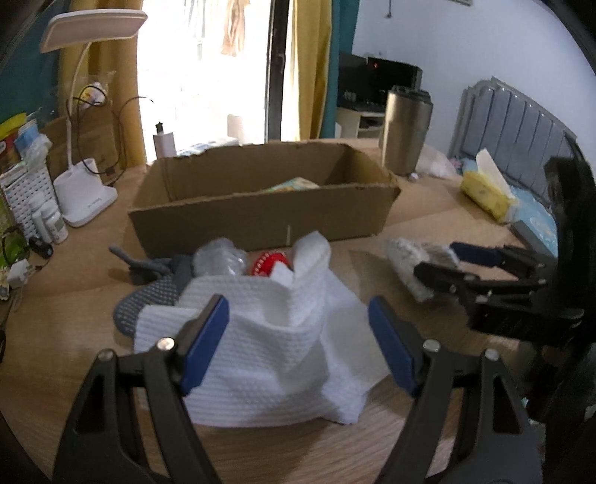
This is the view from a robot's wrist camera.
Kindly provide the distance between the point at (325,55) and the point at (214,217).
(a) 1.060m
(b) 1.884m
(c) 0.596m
a
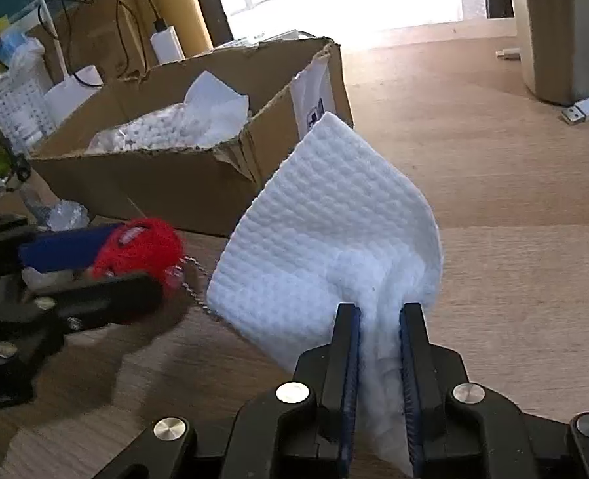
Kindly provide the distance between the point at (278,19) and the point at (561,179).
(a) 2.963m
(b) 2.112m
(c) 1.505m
b
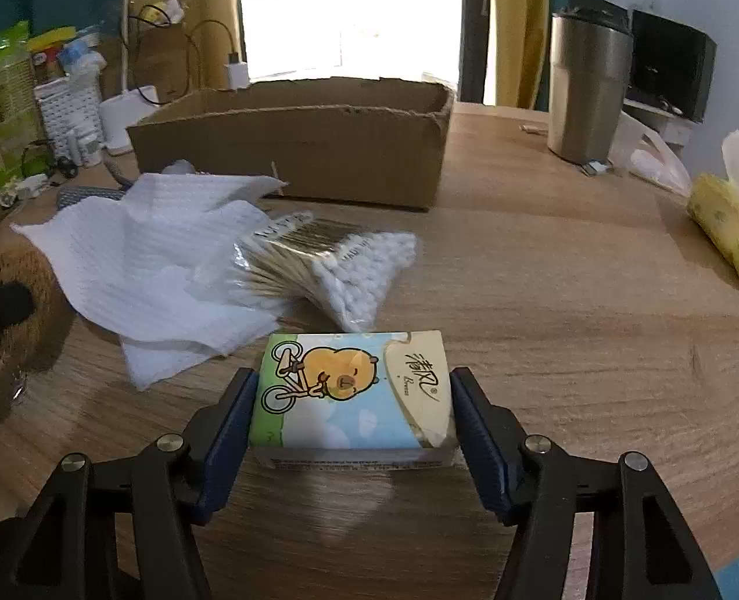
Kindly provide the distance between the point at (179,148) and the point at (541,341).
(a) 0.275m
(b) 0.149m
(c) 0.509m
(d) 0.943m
a
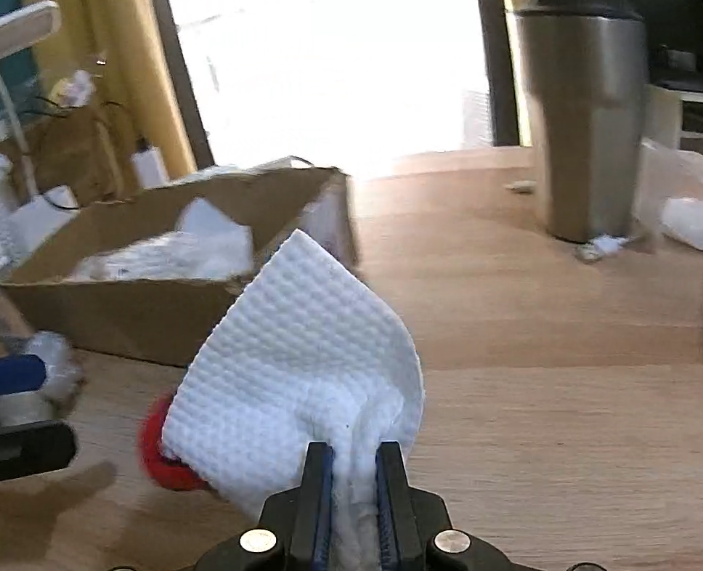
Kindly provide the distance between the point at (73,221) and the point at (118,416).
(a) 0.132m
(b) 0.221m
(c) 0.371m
b
